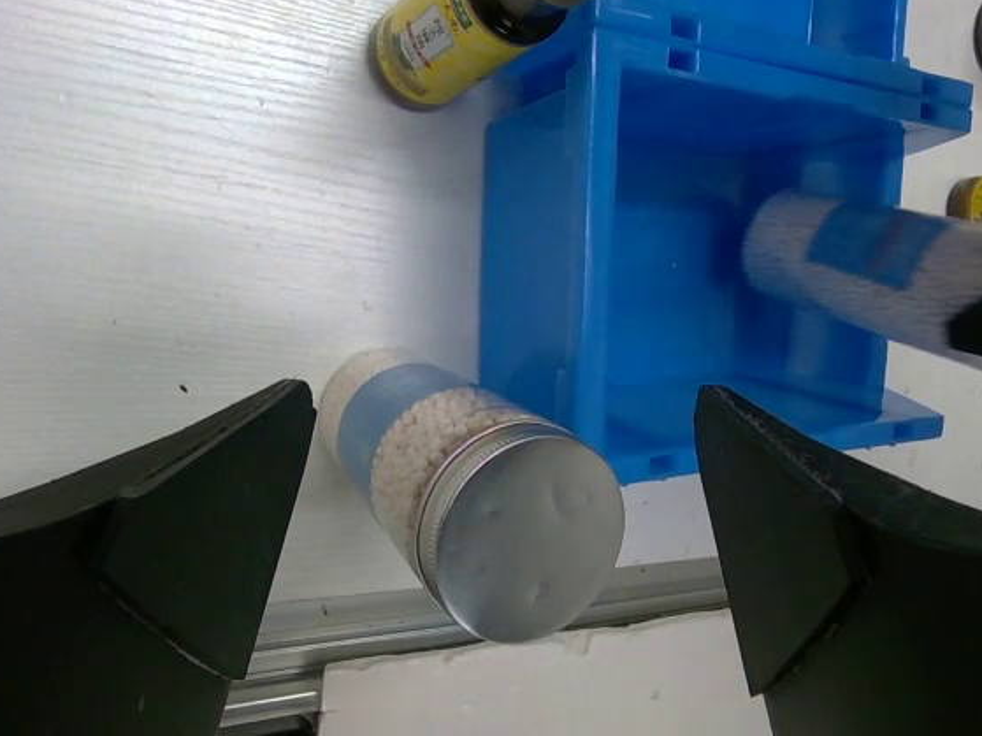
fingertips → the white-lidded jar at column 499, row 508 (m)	0.038
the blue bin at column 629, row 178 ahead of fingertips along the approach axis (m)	0.202
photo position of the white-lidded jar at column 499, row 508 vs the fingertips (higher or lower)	lower
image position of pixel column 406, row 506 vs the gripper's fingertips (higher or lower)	lower
